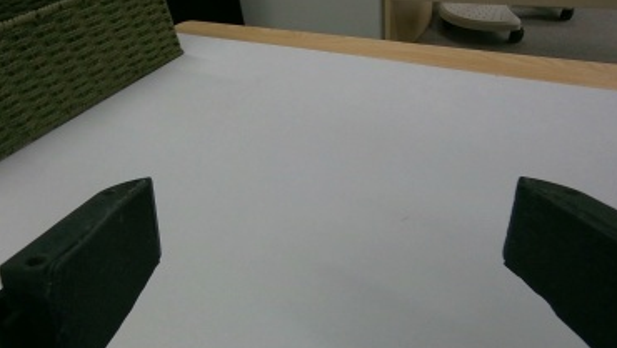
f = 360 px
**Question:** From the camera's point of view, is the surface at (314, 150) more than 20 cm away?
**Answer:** Yes.

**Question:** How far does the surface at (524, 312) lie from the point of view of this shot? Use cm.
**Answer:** 20.1 cm.

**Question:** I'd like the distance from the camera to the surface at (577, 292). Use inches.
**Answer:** 3.0 in.

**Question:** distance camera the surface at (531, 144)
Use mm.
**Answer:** 297 mm.

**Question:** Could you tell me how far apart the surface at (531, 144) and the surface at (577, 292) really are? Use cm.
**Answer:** 25.9 cm.

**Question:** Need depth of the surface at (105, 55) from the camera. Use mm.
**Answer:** 444 mm.

